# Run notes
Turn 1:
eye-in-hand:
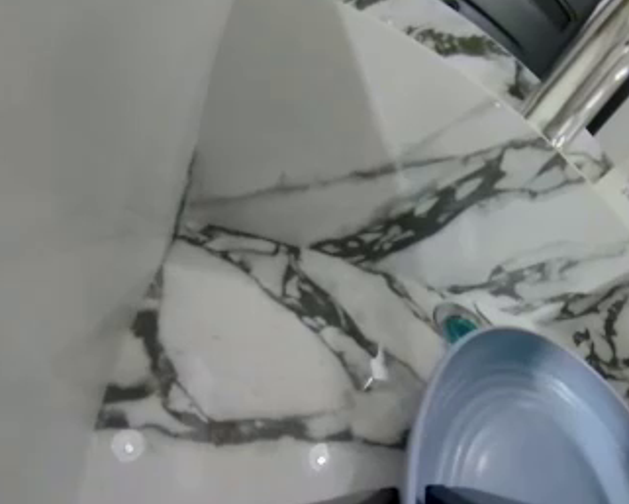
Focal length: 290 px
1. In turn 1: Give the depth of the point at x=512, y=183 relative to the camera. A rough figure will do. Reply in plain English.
From where the picture was taken, the point at x=512, y=183 is about 0.16 m away.
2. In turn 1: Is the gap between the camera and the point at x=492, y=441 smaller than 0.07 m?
No
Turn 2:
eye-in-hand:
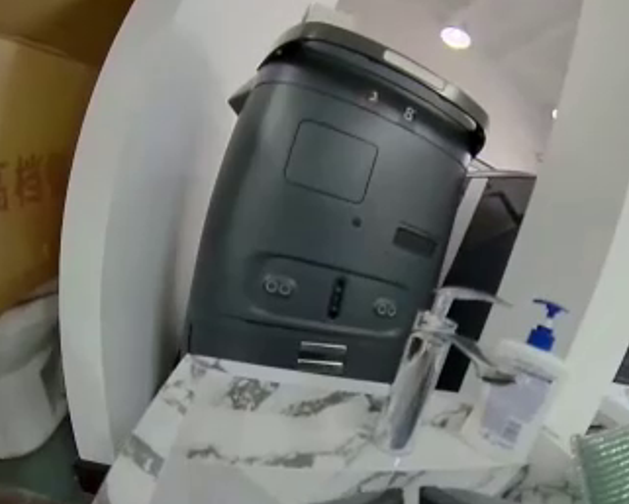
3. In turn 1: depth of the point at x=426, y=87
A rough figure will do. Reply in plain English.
The camera is separated from the point at x=426, y=87 by 0.14 m.
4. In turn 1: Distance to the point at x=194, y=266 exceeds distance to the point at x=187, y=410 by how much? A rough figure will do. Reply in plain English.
Relative to the point at x=187, y=410, the point at x=194, y=266 is further back by 0.06 m.
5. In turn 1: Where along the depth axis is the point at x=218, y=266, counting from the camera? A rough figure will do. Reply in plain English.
Along the camera's viewing axis, the point at x=218, y=266 is 0.16 m out.
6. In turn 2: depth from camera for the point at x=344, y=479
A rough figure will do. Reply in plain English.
Judging by eye, the point at x=344, y=479 is 0.21 m from the camera.
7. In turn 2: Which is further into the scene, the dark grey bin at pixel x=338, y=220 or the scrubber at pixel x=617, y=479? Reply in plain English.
Between the dark grey bin at pixel x=338, y=220 and the scrubber at pixel x=617, y=479, the more distant from the lens is the dark grey bin.
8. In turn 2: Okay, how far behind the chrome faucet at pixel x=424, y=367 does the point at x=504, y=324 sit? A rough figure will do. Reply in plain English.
The additional distance from the camera to the point at x=504, y=324, beyond the chrome faucet at pixel x=424, y=367, is 0.26 m.
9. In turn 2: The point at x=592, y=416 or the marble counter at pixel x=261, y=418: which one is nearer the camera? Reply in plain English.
For the point at x=592, y=416 versus the marble counter at pixel x=261, y=418, closer to the camera is the marble counter at pixel x=261, y=418.
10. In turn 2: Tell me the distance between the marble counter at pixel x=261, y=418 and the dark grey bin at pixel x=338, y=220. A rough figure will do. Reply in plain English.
The direct distance between the marble counter at pixel x=261, y=418 and the dark grey bin at pixel x=338, y=220 works out to 0.40 m.
